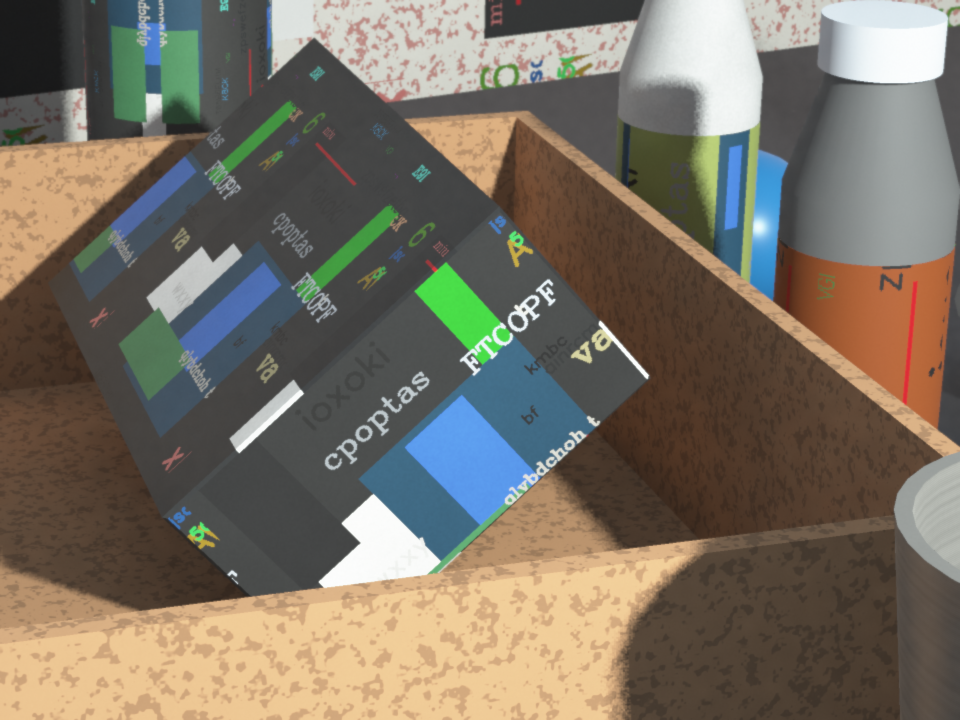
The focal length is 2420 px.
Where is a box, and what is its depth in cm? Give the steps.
Position in the image: (334, 342)
Edges: (157, 507), (491, 199)
Apparent size = √((491 − 157)² + (507 − 199)²) = 454 px
Real size ≈ 9.9 cm
Distance = focal length × real size ÷ apparent size = 2420 × 9.9 ÷ 454 = 52.8 cm
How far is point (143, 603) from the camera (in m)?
0.582
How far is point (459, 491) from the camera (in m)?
0.545
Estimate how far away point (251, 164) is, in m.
0.630
